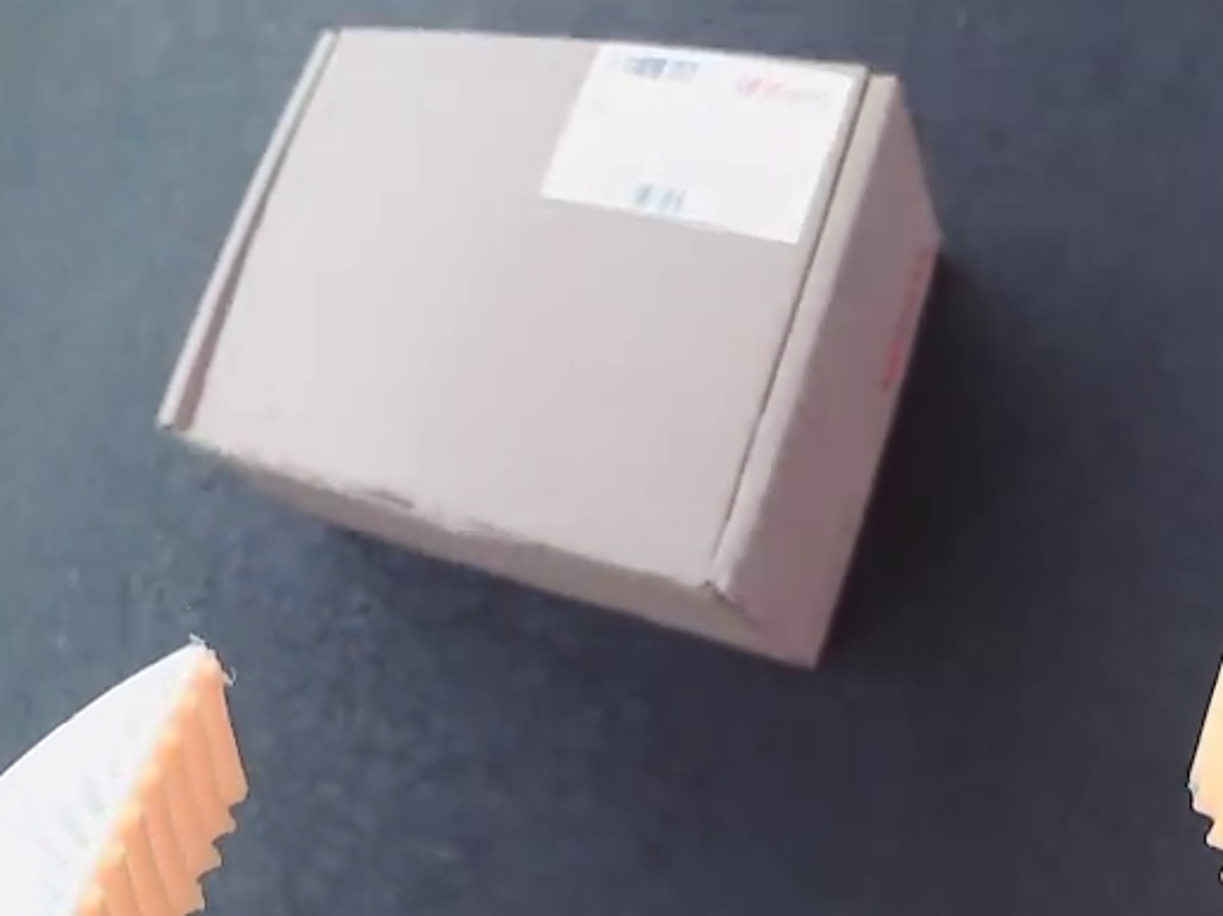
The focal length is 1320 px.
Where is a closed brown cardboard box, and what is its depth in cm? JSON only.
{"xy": [522, 341], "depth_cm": 30.8}
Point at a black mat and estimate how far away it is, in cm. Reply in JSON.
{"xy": [1114, 243], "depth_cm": 37.0}
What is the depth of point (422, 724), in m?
0.39
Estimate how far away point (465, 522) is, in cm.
30.1
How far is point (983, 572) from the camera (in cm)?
35.2
